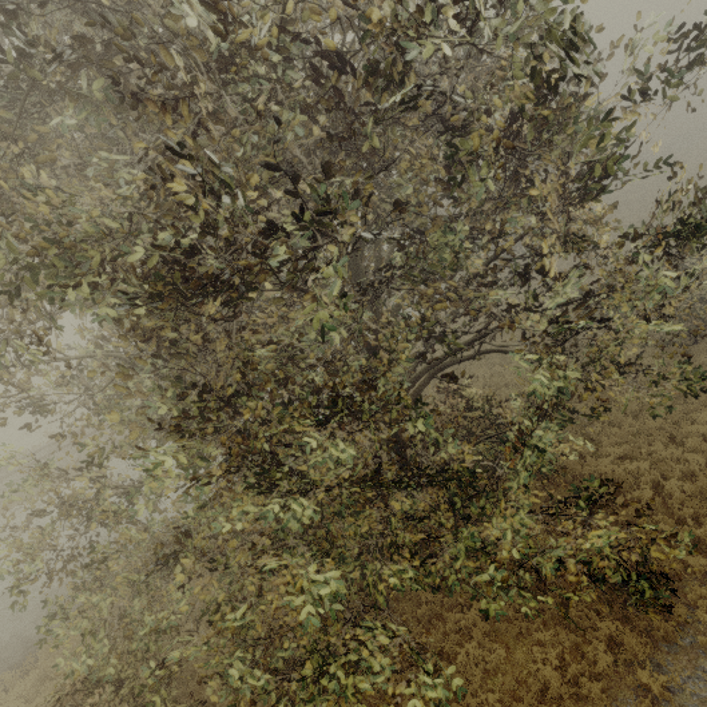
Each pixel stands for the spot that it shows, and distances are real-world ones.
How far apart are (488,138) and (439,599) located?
10675mm

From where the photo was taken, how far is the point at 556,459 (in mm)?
11117

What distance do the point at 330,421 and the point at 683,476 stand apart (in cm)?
1235

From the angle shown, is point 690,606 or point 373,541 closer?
point 373,541

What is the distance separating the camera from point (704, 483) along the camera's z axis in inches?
441

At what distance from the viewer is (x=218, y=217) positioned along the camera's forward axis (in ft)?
13.6

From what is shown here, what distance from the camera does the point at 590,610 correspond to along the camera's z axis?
9.76m

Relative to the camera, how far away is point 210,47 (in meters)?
4.24

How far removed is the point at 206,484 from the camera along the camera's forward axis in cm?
495

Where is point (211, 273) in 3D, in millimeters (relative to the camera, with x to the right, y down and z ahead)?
(-1446, -801, 4449)

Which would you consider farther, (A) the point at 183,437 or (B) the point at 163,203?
(B) the point at 163,203

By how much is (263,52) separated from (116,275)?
3239 millimetres

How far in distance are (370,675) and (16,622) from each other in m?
16.5

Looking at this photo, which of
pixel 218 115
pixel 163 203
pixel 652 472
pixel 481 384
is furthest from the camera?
pixel 481 384

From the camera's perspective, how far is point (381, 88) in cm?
450

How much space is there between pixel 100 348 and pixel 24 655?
12.5 metres

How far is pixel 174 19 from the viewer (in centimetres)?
408

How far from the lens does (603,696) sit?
8014mm

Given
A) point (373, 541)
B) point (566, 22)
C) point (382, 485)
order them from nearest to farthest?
point (566, 22), point (382, 485), point (373, 541)

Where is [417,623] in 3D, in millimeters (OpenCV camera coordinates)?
(1604, 6785, 10274)

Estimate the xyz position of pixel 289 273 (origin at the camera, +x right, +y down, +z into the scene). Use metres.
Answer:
(-0.73, -0.89, 4.94)

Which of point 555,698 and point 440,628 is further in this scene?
point 440,628
